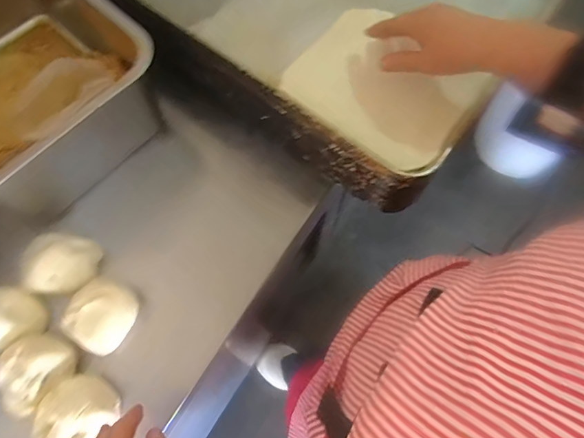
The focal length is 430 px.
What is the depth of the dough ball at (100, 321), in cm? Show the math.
Edge pixels: (123, 284), (80, 348)
Real span: about 8.5 cm
Span in pixels = sqrt((123 - 80)^2 + (348 - 284)^2) = 77 px
Depth = focal length * real span / span in pixels = 430 * 8.5 / 77 = 47.5 cm
